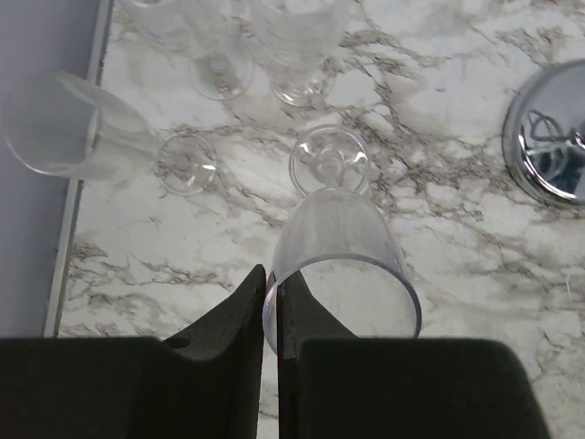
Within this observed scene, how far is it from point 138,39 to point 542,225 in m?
0.469

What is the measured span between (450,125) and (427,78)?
0.054 m

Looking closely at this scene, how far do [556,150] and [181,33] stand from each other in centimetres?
35.5

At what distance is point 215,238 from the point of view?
0.399m

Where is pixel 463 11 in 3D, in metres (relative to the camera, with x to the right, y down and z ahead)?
(0.175, -0.212, 0.379)

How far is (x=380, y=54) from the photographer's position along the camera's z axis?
384 millimetres

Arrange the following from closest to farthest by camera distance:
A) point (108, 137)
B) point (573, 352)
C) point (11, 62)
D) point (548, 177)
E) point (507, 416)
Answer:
point (507, 416) < point (108, 137) < point (11, 62) < point (548, 177) < point (573, 352)

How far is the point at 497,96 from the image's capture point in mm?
380

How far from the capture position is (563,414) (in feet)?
1.281

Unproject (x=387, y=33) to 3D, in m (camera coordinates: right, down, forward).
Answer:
(0.097, -0.191, 0.383)

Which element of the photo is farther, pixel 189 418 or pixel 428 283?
pixel 428 283

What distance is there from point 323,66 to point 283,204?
0.149 metres

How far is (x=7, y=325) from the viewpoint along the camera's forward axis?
1.273ft

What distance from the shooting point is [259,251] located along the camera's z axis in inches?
15.65

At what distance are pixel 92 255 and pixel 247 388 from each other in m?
0.407

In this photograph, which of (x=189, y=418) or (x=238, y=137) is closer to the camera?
(x=189, y=418)

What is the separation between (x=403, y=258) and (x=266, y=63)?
24.9 centimetres

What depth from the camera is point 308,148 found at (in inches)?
15.38

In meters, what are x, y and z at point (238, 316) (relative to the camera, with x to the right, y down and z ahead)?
(-0.013, 0.024, 0.090)

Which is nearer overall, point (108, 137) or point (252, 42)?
point (108, 137)

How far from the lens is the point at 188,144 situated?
1.299 ft

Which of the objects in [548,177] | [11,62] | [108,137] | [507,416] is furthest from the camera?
[548,177]

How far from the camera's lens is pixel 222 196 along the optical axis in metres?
0.397
